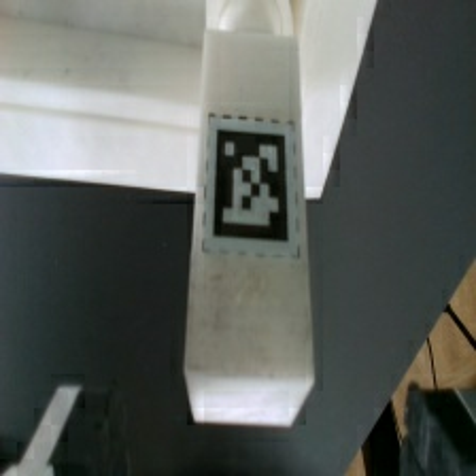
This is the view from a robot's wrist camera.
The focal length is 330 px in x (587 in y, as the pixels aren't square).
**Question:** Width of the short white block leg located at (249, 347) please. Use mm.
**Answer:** 29 millimeters

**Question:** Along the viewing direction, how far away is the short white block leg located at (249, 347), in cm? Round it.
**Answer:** 8 centimeters

